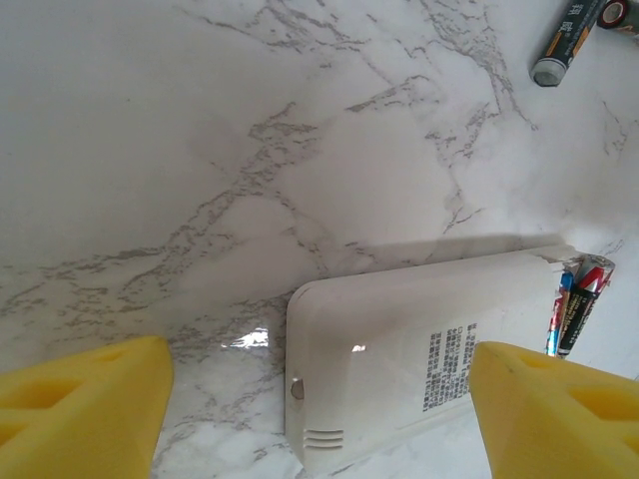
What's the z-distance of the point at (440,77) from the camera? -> 0.114 meters.
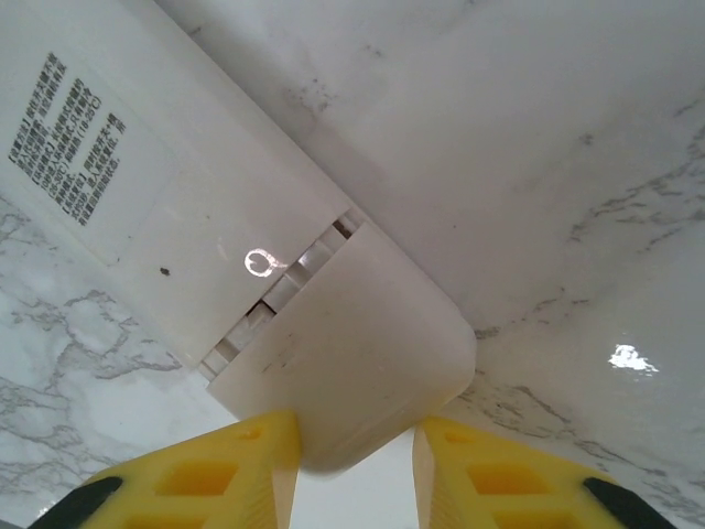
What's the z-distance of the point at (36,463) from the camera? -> 0.152 meters.
